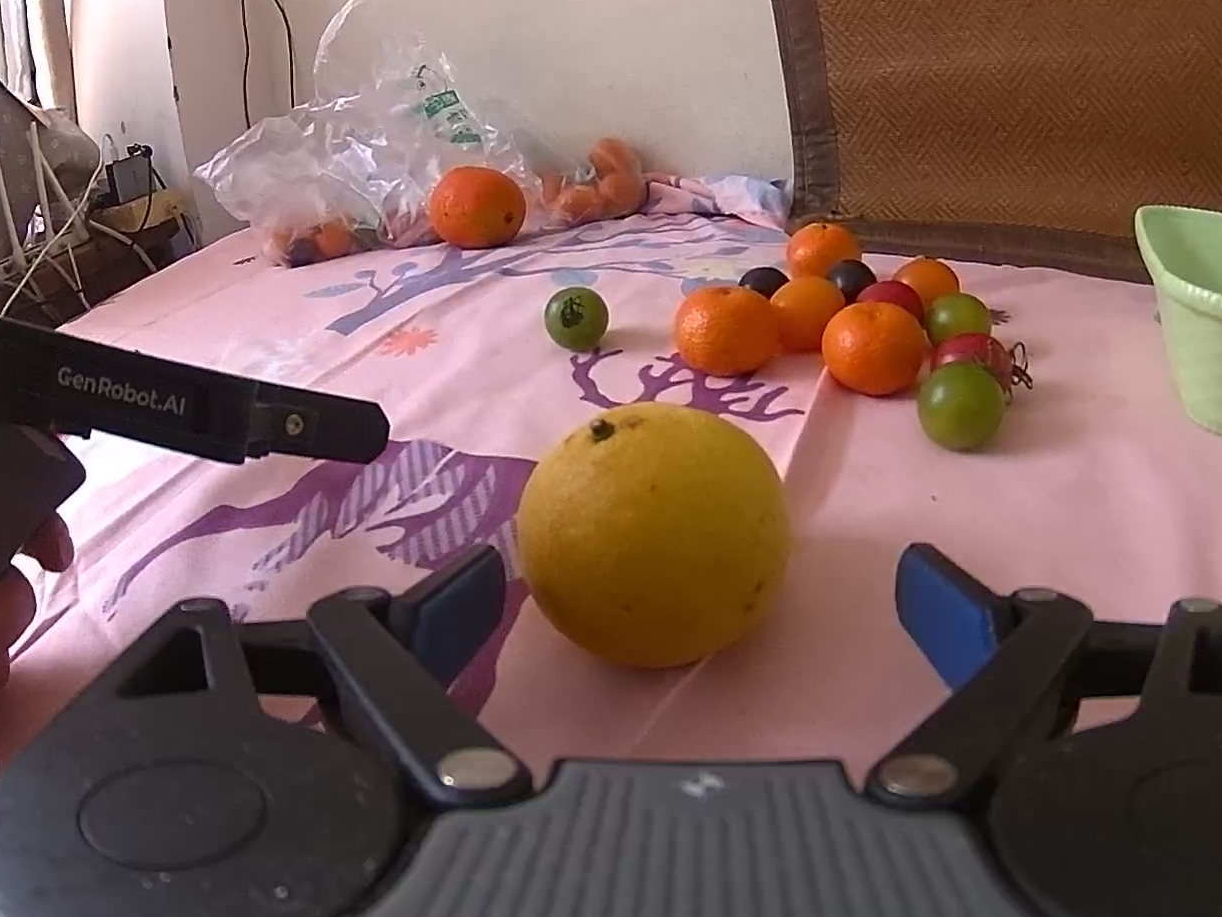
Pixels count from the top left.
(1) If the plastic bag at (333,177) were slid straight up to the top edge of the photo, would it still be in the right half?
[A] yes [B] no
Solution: B
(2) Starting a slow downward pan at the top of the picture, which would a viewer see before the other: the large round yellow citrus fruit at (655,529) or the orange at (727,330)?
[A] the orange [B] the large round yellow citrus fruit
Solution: A
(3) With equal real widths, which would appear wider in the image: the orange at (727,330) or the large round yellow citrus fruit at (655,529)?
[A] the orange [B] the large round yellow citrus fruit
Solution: B
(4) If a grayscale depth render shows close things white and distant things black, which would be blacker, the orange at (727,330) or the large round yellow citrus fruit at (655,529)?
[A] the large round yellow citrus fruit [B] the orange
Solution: B
